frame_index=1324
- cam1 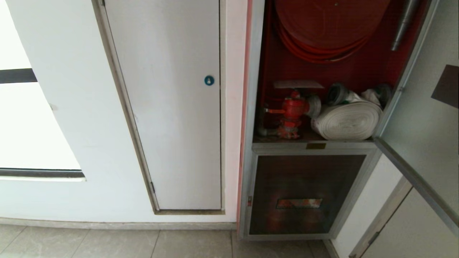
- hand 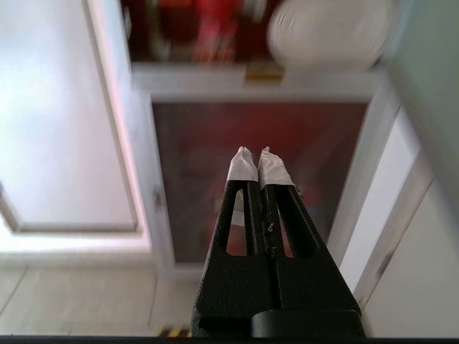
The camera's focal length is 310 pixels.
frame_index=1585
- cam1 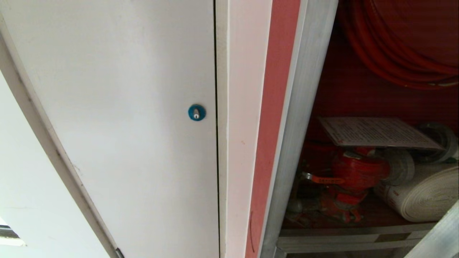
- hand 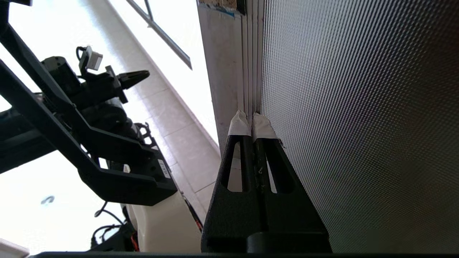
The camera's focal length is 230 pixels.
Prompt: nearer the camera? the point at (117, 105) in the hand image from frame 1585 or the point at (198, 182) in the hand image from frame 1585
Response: The point at (117, 105) in the hand image from frame 1585

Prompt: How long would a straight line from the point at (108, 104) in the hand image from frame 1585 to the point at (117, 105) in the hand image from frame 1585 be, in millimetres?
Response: Approx. 22 mm

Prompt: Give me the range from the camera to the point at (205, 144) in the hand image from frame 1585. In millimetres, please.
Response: Approx. 1851 mm

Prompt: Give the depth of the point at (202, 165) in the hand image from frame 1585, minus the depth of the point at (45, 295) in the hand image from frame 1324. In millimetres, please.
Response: 428 mm

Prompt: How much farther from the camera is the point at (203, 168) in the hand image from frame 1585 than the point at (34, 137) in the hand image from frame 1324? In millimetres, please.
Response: 642 mm

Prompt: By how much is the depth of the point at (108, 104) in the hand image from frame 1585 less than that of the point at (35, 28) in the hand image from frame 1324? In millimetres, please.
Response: 249 mm

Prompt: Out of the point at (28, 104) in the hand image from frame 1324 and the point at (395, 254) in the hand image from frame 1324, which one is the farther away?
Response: The point at (28, 104) in the hand image from frame 1324

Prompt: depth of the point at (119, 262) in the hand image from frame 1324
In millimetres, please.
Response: Approx. 1413 mm

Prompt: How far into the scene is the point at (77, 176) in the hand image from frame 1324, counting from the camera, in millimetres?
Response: Approx. 1165 mm

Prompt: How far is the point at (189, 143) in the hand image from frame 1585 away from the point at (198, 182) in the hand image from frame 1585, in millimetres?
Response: Approx. 379 mm

